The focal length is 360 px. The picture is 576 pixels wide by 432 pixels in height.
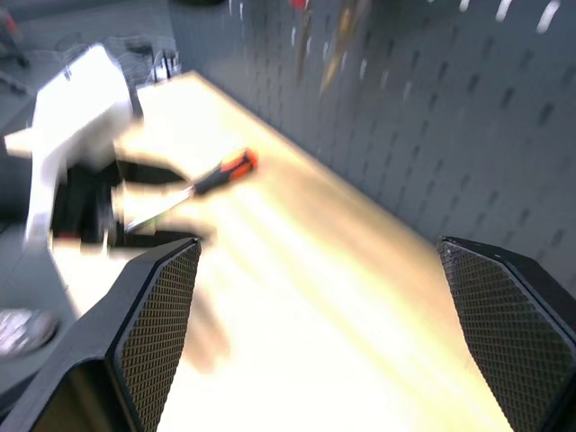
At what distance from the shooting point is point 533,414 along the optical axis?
0.066m

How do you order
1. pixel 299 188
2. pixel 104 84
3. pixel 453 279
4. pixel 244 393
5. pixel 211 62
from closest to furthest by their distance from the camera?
pixel 453 279
pixel 104 84
pixel 244 393
pixel 299 188
pixel 211 62

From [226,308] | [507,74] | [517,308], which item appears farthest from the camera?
[226,308]

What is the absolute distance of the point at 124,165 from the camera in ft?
0.837

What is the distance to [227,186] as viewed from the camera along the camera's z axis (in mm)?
406

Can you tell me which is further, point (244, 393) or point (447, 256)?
point (244, 393)

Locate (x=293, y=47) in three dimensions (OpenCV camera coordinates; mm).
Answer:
(10, -172, 362)

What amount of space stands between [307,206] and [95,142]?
9.09 inches

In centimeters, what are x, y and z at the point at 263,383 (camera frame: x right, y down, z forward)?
(-1.5, 12.3, 25.8)

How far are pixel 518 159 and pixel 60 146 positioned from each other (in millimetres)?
276

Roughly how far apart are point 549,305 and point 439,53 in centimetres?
22.6

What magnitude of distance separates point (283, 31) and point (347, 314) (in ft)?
0.932

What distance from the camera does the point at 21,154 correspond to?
0.618 ft

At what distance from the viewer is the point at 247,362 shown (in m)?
0.269

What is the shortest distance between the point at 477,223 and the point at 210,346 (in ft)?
0.773

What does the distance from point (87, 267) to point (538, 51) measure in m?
0.383

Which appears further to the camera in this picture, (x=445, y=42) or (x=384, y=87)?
(x=384, y=87)

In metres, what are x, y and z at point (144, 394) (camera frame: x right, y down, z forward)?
(-0.026, 0.034, 0.066)

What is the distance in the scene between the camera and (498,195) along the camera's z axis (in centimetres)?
26.0

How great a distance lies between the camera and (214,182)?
1.341ft

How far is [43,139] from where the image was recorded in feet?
0.574

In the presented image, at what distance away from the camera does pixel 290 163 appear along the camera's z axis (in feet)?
1.406

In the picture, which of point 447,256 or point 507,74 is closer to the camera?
point 447,256
